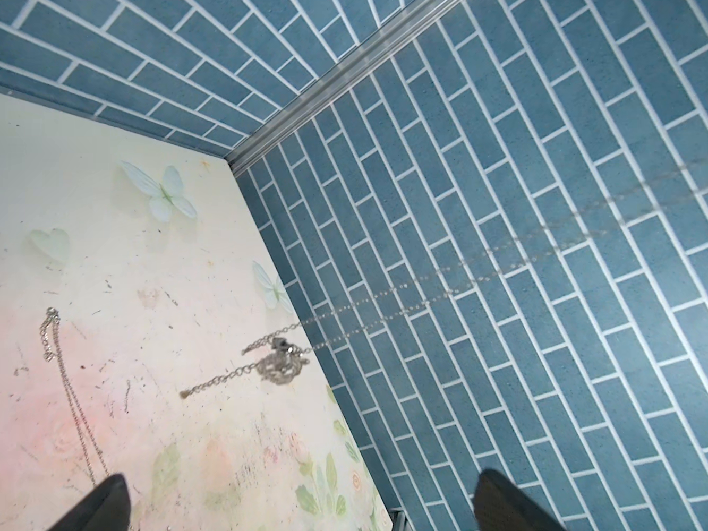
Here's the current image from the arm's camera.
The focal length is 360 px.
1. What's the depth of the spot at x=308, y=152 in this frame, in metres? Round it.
0.67 metres
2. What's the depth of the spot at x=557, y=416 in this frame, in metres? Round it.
0.62 metres
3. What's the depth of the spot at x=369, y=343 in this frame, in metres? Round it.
0.68 metres
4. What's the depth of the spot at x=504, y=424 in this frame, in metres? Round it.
0.64 metres
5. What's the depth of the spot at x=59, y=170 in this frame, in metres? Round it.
0.32 metres
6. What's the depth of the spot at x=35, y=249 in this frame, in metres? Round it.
0.27 metres
